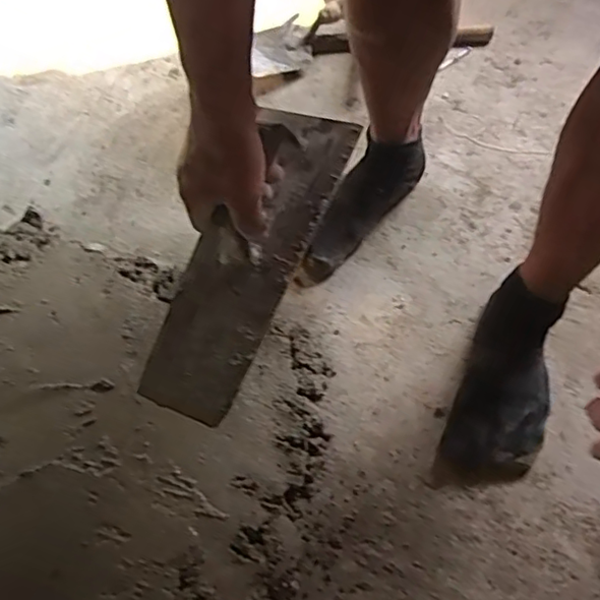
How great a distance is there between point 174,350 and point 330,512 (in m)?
0.236

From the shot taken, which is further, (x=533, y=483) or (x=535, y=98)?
(x=535, y=98)

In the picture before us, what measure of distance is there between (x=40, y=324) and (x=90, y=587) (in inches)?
11.60

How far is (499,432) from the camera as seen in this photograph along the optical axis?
618mm

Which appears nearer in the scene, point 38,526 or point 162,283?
point 38,526

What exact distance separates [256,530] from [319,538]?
6.7cm

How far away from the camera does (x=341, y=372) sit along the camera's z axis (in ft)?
2.268

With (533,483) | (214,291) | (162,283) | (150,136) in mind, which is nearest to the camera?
(214,291)

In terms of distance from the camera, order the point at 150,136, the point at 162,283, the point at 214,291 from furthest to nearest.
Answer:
the point at 150,136
the point at 162,283
the point at 214,291

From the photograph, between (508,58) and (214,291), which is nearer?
(214,291)

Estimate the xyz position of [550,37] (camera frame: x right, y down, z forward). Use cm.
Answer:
(41.2, -43.2, 99.2)

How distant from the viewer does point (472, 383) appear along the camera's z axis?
25.25 inches

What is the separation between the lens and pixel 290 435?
24.72 inches

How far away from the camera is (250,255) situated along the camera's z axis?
52.9 cm

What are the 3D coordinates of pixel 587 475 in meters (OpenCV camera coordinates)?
(0.299, 0.183, 0.628)

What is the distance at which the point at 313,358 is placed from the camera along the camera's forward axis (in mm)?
679

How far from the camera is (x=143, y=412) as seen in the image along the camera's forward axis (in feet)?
2.083

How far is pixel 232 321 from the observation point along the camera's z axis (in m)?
0.525

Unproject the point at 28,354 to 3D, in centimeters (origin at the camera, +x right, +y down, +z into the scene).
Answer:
(-30.5, 6.1, 67.9)

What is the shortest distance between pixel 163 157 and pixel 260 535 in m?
0.542

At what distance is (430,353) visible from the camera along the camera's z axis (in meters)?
0.698

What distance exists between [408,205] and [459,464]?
34.8 cm

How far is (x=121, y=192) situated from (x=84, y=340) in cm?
25.0
